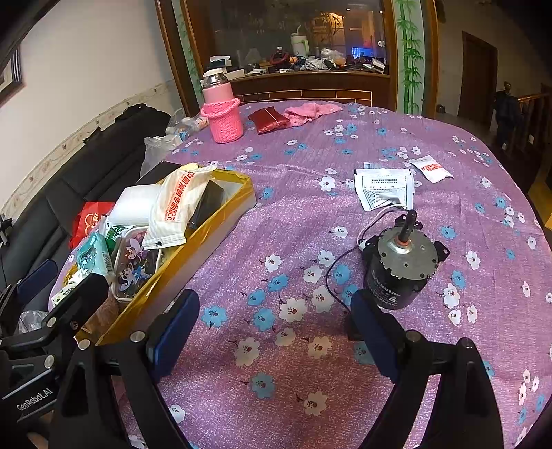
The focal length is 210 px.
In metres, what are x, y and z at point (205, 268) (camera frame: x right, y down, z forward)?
(-0.077, 0.040, 0.224)

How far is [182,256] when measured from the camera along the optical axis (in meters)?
0.196

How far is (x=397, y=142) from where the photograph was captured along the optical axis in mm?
373

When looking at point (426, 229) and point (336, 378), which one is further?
point (426, 229)

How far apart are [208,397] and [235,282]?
0.118 metres

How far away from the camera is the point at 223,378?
0.142m

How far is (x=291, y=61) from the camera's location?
36.65 inches

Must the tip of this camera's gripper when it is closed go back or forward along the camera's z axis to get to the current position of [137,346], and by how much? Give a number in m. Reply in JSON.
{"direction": "back", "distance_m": 0.069}

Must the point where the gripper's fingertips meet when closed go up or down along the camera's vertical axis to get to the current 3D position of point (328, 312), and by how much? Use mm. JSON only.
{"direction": "down", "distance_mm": 34}

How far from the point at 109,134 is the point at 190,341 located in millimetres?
1357

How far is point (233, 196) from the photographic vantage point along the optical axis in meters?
0.242

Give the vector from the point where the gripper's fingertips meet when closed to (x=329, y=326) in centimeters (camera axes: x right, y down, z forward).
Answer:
(4.5, 4.4, 3.5)

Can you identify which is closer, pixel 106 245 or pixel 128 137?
pixel 106 245

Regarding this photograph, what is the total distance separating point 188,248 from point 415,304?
23.0cm

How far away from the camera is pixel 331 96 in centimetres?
97.0

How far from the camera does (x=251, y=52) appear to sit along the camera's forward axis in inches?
41.08

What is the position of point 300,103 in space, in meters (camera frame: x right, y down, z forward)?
(0.080, -0.415, 0.587)

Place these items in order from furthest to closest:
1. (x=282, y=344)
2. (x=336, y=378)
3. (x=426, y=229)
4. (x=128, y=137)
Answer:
(x=128, y=137), (x=426, y=229), (x=282, y=344), (x=336, y=378)

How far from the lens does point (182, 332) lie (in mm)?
85

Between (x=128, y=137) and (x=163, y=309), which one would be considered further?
(x=128, y=137)

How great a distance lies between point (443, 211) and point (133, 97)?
1830 millimetres

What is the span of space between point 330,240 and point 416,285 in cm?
11.2

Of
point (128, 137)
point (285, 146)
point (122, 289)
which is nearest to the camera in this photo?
point (122, 289)

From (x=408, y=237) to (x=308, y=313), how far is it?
0.358 ft

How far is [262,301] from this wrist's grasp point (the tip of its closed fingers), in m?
0.068

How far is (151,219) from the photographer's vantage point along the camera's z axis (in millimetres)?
197

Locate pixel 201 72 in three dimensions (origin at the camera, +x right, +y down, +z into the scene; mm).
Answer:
(-512, -1108, 1089)
